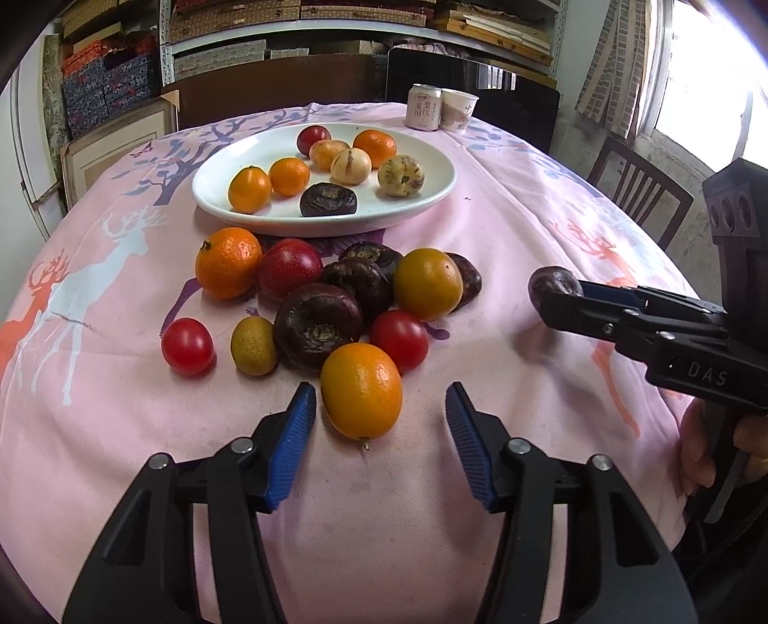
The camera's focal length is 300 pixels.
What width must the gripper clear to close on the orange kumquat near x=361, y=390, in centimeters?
3.2 centimeters

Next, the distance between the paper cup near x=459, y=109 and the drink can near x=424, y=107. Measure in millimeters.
69 millimeters

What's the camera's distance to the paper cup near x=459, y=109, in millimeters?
440 millimeters

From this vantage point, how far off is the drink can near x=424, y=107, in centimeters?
43.5 centimeters

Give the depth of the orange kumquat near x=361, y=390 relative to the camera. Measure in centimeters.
10.8 centimeters

